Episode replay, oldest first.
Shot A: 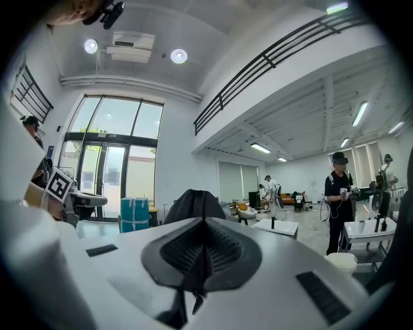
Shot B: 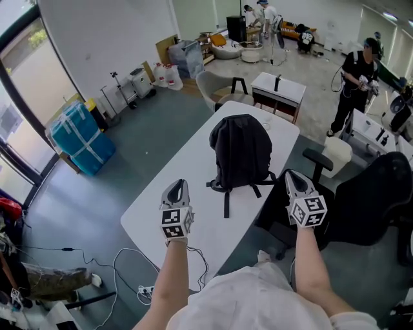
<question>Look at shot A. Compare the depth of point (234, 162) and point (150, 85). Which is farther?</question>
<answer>point (234, 162)</answer>
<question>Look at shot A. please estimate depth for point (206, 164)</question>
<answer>3.48 metres</answer>
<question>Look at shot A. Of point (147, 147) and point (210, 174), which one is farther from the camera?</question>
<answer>point (210, 174)</answer>
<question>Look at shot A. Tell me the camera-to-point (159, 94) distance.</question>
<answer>2.89 metres</answer>
